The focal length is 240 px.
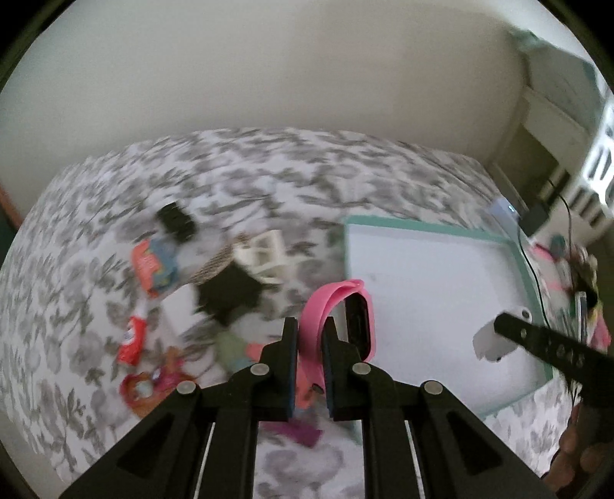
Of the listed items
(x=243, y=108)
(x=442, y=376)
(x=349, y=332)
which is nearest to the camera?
(x=349, y=332)

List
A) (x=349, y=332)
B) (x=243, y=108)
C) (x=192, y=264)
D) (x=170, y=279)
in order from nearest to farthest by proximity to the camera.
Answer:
1. (x=349, y=332)
2. (x=170, y=279)
3. (x=192, y=264)
4. (x=243, y=108)

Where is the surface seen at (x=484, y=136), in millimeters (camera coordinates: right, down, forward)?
(480, -342, 428)

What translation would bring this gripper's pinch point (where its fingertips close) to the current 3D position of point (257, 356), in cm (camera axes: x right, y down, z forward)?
(-4.1, 4.3, 5.3)

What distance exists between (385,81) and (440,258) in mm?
392

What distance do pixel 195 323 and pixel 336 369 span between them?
0.507 ft

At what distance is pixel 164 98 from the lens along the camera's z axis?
0.369 metres

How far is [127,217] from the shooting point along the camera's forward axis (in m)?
0.285

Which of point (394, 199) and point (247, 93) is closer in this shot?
point (394, 199)

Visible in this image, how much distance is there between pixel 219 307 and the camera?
0.180 meters

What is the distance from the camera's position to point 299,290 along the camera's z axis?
241mm

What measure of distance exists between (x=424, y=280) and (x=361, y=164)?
22.4 centimetres

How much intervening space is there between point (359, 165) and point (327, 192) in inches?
4.07

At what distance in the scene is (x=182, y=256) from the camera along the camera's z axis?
25.4 centimetres

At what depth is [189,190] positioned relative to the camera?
0.313 m

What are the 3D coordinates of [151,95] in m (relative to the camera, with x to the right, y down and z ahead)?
(-0.362, -0.394, 0.352)

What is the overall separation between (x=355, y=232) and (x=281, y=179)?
0.131 metres

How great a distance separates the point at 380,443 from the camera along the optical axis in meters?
0.045

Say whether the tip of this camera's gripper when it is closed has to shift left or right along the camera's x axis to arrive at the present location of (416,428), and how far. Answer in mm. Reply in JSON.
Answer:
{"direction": "right", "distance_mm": 37}

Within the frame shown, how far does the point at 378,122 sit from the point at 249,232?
1.335 ft

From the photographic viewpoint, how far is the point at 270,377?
0.075m

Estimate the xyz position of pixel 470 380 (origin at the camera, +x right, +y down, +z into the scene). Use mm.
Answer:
(178, 127, 187)

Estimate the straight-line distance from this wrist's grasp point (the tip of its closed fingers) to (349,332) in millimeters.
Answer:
32

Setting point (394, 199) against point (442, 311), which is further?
point (394, 199)

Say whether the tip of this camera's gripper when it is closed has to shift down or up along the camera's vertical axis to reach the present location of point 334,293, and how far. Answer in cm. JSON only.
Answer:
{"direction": "up", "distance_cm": 1.9}

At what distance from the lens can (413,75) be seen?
34.5 cm

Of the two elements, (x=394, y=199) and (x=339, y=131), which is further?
(x=339, y=131)
